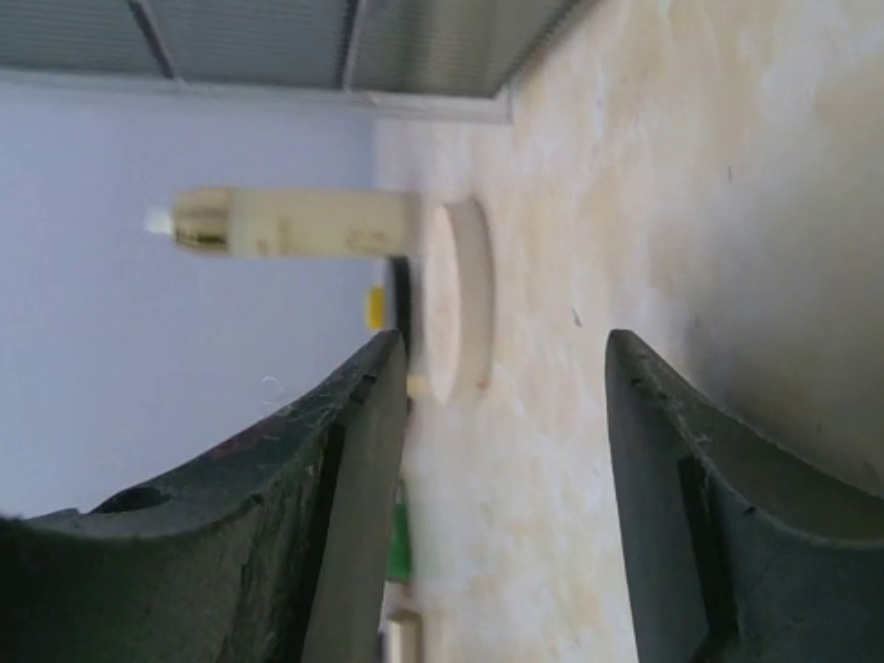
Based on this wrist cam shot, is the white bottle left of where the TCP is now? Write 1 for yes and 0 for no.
1
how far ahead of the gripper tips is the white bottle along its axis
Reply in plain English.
8.5 inches in the pointing direction.
